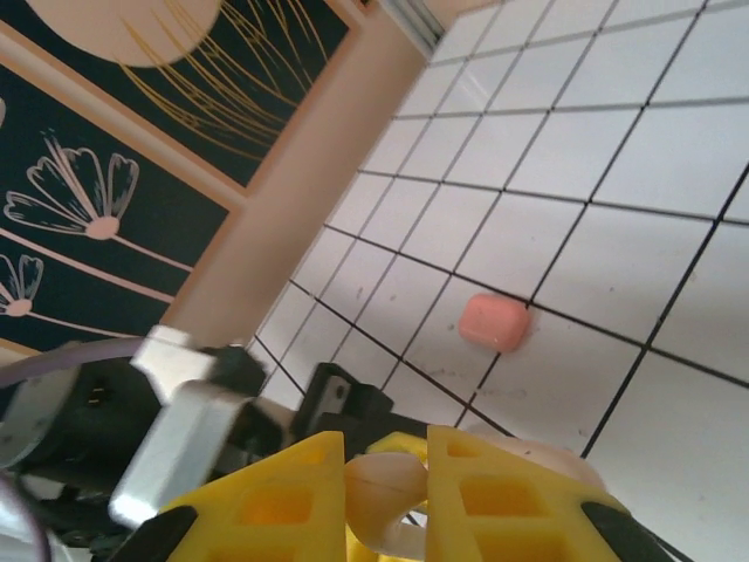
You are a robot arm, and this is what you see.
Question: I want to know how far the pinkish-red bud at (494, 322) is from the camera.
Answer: 37.7 cm

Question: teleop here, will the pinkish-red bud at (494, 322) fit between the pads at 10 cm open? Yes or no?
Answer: yes

